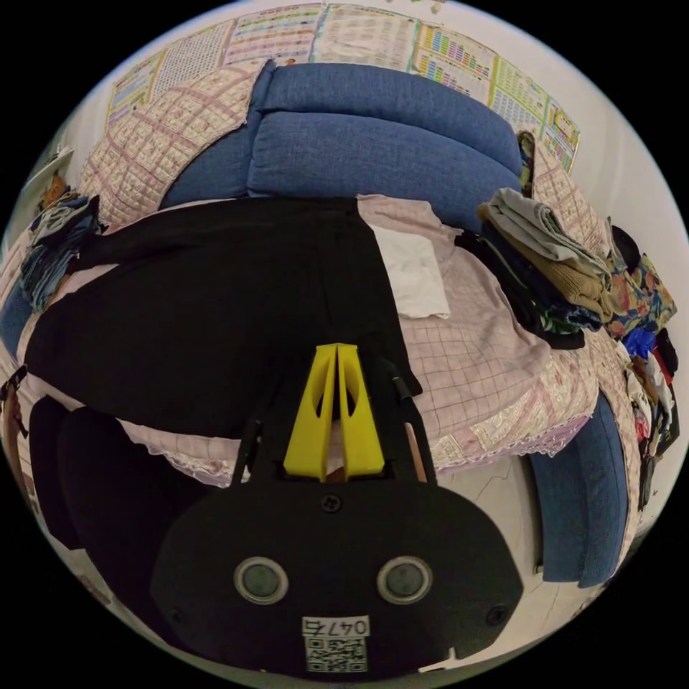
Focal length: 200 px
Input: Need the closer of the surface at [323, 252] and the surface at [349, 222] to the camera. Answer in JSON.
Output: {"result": "surface at [323, 252]"}
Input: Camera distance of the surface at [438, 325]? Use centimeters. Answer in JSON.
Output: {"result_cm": 35.9}
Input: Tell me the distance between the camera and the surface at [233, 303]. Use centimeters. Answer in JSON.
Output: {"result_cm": 28.5}
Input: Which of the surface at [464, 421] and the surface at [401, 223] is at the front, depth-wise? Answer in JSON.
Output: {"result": "surface at [464, 421]"}
